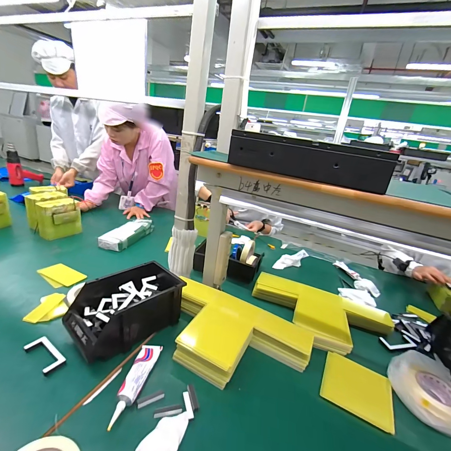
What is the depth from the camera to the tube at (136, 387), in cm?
51.7
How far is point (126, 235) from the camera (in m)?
1.104
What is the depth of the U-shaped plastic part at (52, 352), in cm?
54.7
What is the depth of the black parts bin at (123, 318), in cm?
65.3
